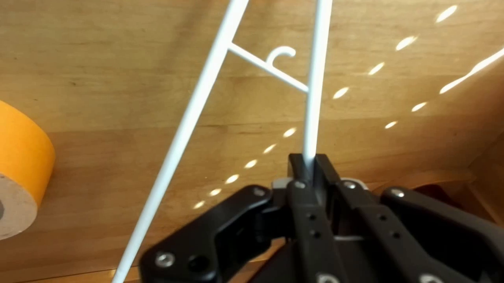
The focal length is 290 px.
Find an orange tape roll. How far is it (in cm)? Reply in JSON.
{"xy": [26, 148], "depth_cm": 19.1}
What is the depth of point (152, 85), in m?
0.199
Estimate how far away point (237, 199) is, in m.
0.114
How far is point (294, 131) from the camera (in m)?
0.262
